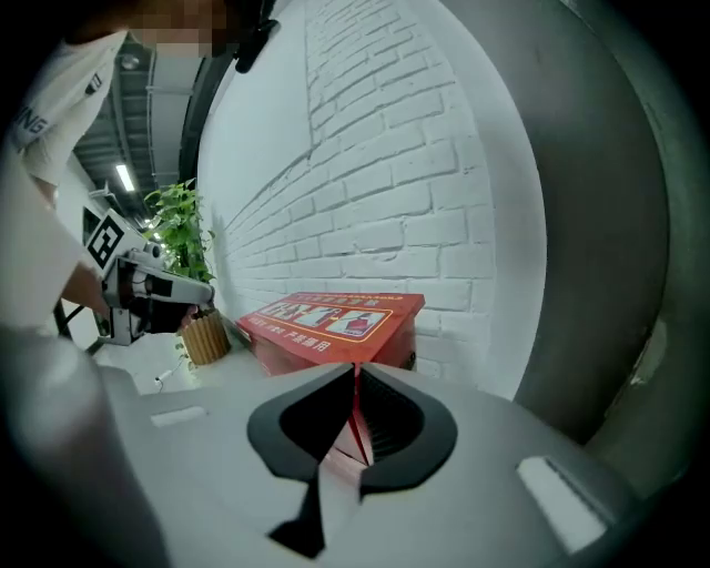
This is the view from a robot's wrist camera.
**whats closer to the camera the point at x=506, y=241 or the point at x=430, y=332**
The point at x=506, y=241.

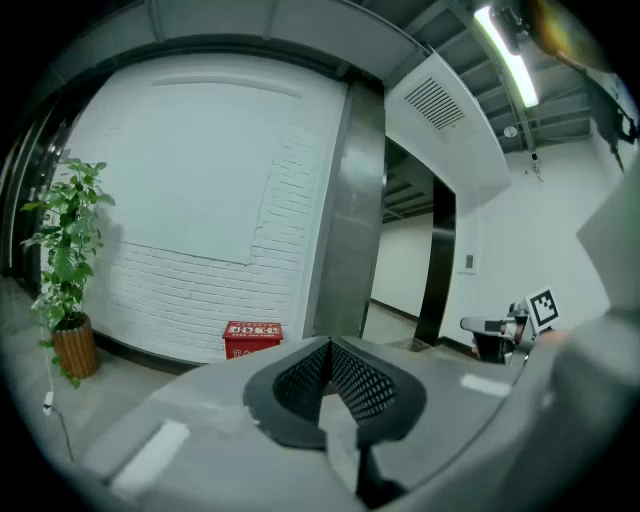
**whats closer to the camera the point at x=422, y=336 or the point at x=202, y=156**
The point at x=202, y=156.

